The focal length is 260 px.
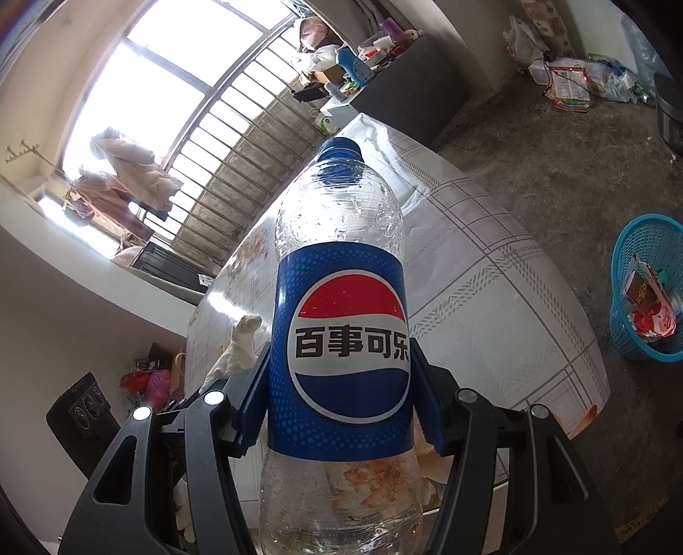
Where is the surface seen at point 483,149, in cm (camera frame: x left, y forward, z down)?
(-54.9, 79.7, -50.7)

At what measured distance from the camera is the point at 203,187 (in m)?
2.078

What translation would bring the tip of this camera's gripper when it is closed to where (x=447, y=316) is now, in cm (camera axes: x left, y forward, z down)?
(-7.4, 4.2, -1.3)

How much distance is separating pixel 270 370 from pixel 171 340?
4.936 feet

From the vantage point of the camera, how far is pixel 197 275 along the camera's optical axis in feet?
5.721

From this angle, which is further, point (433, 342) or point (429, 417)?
point (433, 342)

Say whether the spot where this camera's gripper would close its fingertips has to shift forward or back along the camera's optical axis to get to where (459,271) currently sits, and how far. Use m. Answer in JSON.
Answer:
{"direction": "forward", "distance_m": 0.050}

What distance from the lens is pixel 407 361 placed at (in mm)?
97

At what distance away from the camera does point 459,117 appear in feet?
3.163

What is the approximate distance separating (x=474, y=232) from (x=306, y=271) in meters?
0.148

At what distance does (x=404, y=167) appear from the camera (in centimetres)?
28.3

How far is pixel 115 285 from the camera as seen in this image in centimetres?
105.3

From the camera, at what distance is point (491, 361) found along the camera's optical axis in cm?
13.5

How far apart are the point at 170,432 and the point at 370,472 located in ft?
0.473

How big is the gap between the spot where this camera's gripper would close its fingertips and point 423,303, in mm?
90

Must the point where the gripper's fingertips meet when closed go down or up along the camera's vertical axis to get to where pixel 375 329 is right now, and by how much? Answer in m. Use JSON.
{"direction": "up", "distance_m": 0.020}

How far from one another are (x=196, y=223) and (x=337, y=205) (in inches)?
103.02

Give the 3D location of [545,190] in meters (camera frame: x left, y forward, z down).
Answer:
(-0.609, 0.565, -0.273)

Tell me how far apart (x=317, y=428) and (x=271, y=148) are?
7.988 feet

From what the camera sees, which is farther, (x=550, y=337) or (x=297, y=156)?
(x=297, y=156)

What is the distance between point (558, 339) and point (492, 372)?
0.152ft

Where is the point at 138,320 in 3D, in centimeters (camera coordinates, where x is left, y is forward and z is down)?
(109.2, 109.8, 20.6)

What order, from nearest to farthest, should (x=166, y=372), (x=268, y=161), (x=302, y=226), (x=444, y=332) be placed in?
(x=302, y=226) → (x=444, y=332) → (x=166, y=372) → (x=268, y=161)

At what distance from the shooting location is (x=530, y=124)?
2.169 feet

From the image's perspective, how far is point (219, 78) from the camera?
1.584 m

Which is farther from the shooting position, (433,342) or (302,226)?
(433,342)

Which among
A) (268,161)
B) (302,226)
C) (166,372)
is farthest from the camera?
(268,161)
